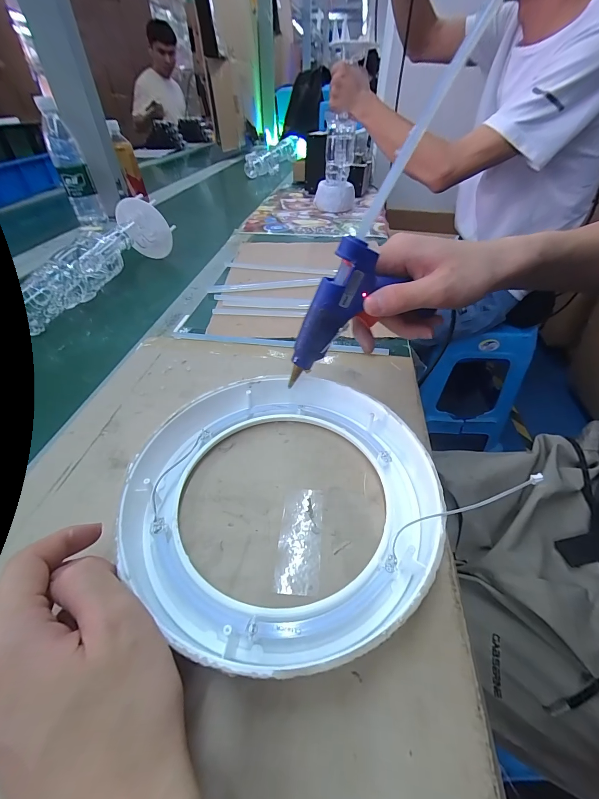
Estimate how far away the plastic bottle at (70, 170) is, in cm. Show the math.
Endpoints: (39, 96), (97, 227)
Actual span ≈ 31.3 cm
Span in pixels = sqrt((97 - 39)^2 + (227 - 96)^2) = 143 px
Focal length ≈ 320 px
Depth = focal length * actual span / span in pixels = 320 * 31.3 / 143 = 70.0 cm
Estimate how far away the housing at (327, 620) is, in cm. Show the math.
Endpoints: (117, 527), (444, 527)
Actual span ≈ 24.1 cm
Span in pixels = 444 - 117 = 327 px
Depth = focal length * actual span / span in pixels = 320 * 24.1 / 327 = 23.6 cm
